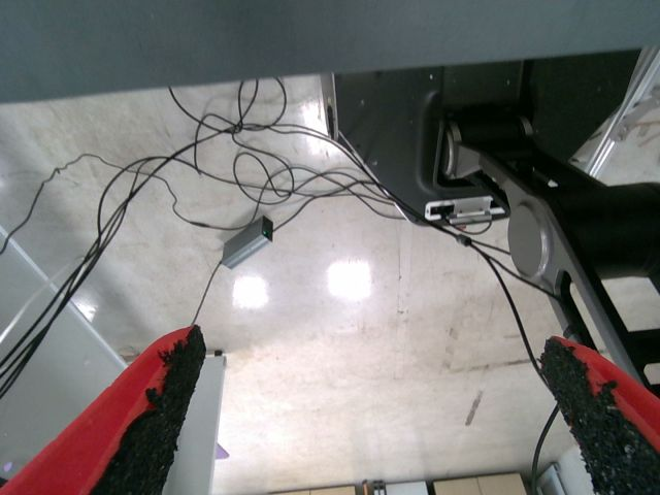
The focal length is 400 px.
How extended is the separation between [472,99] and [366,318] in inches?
48.35

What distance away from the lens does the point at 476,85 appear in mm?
836

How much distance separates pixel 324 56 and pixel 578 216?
1.375 feet

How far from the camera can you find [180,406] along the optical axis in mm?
83

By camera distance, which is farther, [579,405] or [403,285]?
[403,285]

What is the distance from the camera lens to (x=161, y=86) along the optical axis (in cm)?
18.4

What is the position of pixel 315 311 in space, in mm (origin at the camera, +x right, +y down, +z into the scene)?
(-99, 274, 1821)

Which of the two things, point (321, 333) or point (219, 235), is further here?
point (321, 333)

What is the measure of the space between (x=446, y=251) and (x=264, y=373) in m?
1.227

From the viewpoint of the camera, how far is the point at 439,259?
163.3 centimetres

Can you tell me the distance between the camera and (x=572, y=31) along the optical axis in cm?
18.0

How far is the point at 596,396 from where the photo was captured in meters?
0.079

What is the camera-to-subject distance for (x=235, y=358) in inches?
81.30

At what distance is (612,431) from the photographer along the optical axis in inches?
2.91

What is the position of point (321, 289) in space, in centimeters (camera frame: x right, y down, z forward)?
(-6.7, 16.0, 170.7)

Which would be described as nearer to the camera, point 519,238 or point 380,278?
point 519,238

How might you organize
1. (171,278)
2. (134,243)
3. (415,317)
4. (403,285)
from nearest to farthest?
1. (134,243)
2. (171,278)
3. (403,285)
4. (415,317)

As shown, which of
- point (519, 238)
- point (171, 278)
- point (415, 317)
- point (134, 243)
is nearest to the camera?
point (519, 238)

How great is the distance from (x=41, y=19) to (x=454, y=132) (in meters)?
0.765

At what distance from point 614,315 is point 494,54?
1.101ft

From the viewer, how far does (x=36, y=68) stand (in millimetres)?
174

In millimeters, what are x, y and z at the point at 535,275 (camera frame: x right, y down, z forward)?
(254, 31, 511)

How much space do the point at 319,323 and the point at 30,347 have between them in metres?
1.317
